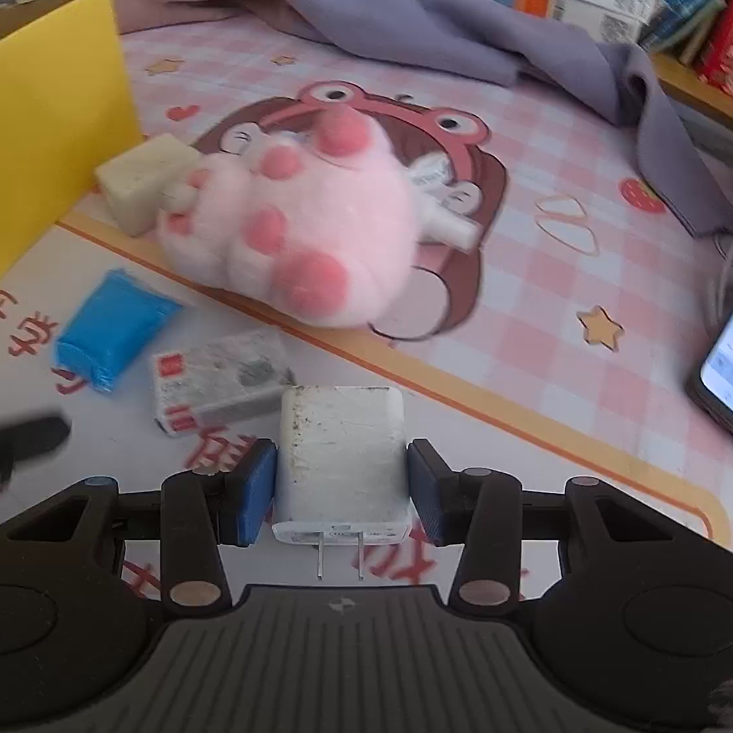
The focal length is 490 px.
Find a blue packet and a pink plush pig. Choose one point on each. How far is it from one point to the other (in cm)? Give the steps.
Blue packet: at (122, 315), depth ≈ 19.7 cm
Pink plush pig: at (313, 229), depth ≈ 16.3 cm
Offset in the image plane ≈ 8.8 cm
Depth offset = 19.7 - 16.3 = 3.4 cm
Total distance = sqrt(offset in the image plane^2 + depth offset^2) = sqrt(8.8^2 + 3.4^2) = 9.4 cm
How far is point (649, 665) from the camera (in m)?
0.038
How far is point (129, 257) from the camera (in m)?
0.238
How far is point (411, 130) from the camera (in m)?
0.306
